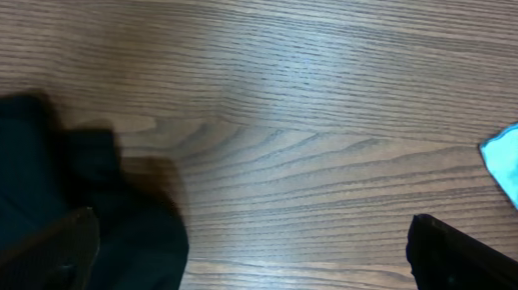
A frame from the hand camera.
remaining fingertip advance to the cloth at column 20, row 170? A rough figure will do. Don't use digits.
Eleven centimetres
Left or right of the gripper: the cloth at column 20, row 170?
Left
